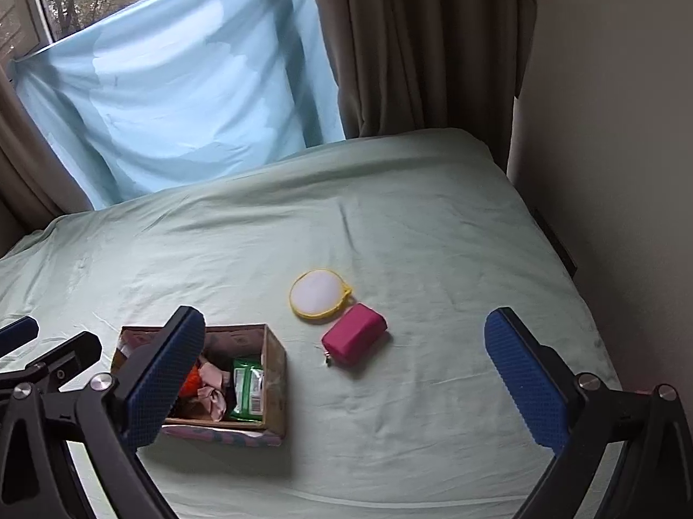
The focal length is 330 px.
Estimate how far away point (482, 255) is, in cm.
55.5
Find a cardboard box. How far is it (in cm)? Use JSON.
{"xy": [227, 343], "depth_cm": 45.8}
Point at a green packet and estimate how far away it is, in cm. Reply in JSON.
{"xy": [248, 374], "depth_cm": 43.0}
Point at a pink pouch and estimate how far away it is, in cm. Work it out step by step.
Pixel: (362, 325)
Opposite edges: (337, 320), (368, 349)
Apparent span = √((368 − 337)² + (349 − 320)²) = 42 px
Real span ≈ 6.3 cm
Distance = focal length × real span / apparent span = 330 × 6.3 / 42 = 49.5 cm
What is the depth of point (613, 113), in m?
0.44
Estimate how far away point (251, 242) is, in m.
0.68
